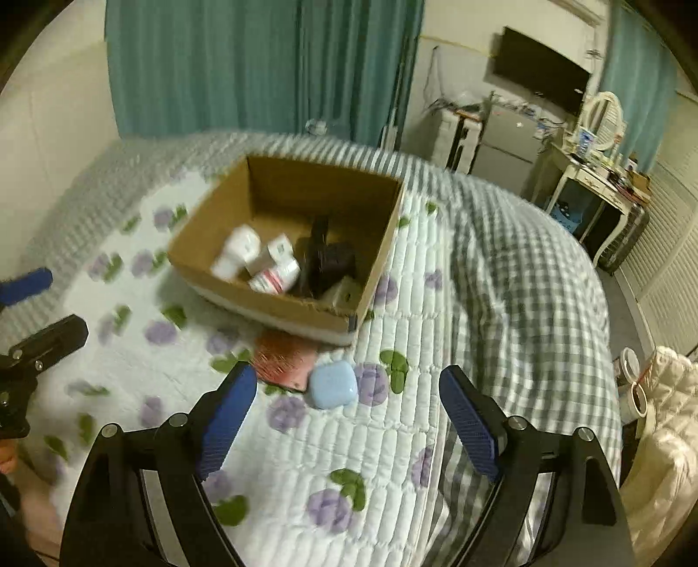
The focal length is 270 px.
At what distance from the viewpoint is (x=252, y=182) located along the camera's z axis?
360 mm

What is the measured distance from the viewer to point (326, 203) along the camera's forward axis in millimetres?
365

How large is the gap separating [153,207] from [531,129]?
6.279 ft

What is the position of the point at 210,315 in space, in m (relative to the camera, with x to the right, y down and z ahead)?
(-0.182, 0.030, 0.320)

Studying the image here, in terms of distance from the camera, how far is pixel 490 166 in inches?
57.20

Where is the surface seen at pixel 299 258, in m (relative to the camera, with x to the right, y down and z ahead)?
(-0.068, -0.047, 0.363)

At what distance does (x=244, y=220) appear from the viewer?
379 millimetres

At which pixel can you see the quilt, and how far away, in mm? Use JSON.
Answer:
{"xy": [384, 440], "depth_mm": 233}

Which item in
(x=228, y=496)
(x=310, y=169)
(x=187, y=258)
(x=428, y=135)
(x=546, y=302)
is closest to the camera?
(x=228, y=496)

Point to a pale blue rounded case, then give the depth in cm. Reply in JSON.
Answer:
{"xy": [331, 386], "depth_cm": 26.0}

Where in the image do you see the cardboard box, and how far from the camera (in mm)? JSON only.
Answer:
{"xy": [279, 307], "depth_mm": 239}

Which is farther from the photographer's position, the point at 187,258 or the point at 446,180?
the point at 446,180

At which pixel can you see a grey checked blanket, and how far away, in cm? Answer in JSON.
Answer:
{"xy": [523, 270], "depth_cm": 28.9}

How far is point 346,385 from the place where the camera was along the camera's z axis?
10.26 inches

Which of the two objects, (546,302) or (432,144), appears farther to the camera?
(432,144)

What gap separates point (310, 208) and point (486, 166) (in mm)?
1608

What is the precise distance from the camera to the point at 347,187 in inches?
13.03

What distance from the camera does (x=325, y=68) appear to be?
1.57 metres

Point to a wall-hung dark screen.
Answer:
[540,70]

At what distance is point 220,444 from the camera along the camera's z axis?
7.2cm

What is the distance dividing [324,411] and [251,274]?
192 millimetres

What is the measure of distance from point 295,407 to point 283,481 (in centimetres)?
8.3

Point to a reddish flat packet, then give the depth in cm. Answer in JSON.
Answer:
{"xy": [283, 357], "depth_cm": 29.5}
